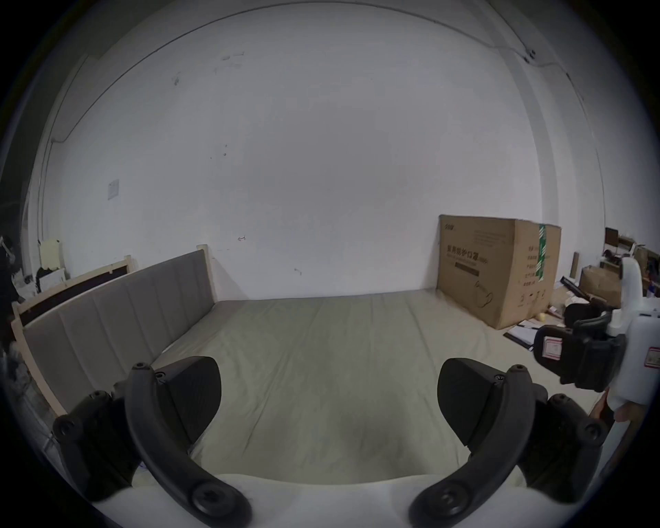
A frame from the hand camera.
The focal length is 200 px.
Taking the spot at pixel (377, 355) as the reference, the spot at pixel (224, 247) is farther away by 18.7 inches.
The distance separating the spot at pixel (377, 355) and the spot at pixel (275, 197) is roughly 37.4 inches.
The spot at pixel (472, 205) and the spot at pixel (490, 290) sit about 28.6 inches from each other.
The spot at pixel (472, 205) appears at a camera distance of 43.6 inches.
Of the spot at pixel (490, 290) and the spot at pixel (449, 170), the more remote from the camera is the spot at pixel (449, 170).
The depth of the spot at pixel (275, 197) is 41.0 inches.
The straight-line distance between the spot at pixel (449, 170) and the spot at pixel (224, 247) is 60.4 inches.
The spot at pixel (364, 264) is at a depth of 45.8 inches.
